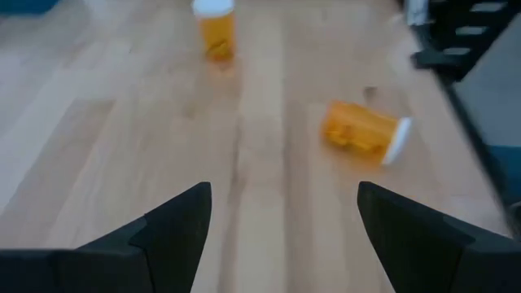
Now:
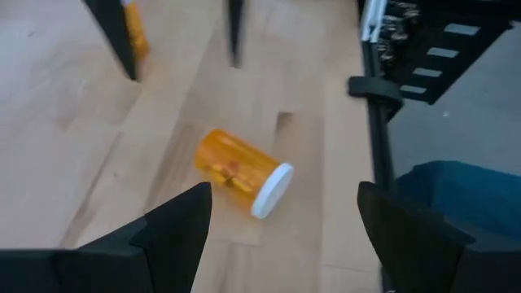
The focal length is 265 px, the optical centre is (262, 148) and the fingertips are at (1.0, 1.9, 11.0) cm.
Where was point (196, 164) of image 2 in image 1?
[320, 132]
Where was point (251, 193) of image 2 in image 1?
[373, 148]
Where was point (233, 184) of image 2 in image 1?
[352, 145]
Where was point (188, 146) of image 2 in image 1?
[300, 121]
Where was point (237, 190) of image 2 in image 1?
[357, 149]
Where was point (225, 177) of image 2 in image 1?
[345, 139]
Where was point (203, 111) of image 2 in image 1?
[299, 93]
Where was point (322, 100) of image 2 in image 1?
[394, 74]
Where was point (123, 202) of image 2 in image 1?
[265, 168]
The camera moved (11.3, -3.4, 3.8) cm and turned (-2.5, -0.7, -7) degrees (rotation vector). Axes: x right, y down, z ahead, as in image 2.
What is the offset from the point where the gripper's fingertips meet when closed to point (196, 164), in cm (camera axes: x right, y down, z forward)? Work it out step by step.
In image 1: (320, 132)
Lens distortion: small
Without the rotation = (320, 132) rotated by (2.5, 0.7, 7) degrees = (326, 128)
Parallax in x = 326 - 196 = 130 px
Pixels from centre = 326 - 262 = 64 px
Depth = (focal length * move right - pixels from centre * move ahead) / parallax = (265 * 11.3 - 64 * 3.8) / 130 = (2994.5 - 243.2) / 130 = 2751.3 / 130 = 21.2 cm
Right of the camera = (x - centre x) * depth / focal length = (196 - 262) * 21.2 / 265 = -5.3 cm
Down from the camera = (y - centre y) * depth / focal length = (164 - 148) * 21.2 / 265 = 1.3 cm
Offset = (right, down, depth) - fingertips = (-5.3, 1.3, 21.2) - (1.0, 1.9, 11.0) = (-6.3, -0.6, 10.2) cm
Would closing now pinch that exact spot? no
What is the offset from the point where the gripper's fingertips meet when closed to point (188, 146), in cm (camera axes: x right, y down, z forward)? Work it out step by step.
In image 1: (300, 121)
Lens distortion: small
Without the rotation = (300, 121) rotated by (2.5, 0.7, 7) degrees = (307, 114)
Parallax in x = 307 - 188 = 119 px
Pixels from centre = 307 - 262 = 45 px
Depth = (focal length * move right - pixels from centre * move ahead) / parallax = (265 * 11.3 - 45 * 3.8) / 119 = (2994.5 - 171) / 119 = 2823.5 / 119 = 23.7 cm
Right of the camera = (x - centre x) * depth / focal length = (188 - 262) * 23.7 / 265 = -6.6 cm
Down from the camera = (y - centre y) * depth / focal length = (146 - 148) * 23.7 / 265 = -0.2 cm
Offset = (right, down, depth) - fingertips = (-6.6, -0.2, 23.7) - (1.0, 1.9, 11.0) = (-7.6, -2.1, 12.7) cm
Would closing now pinch that exact spot? no
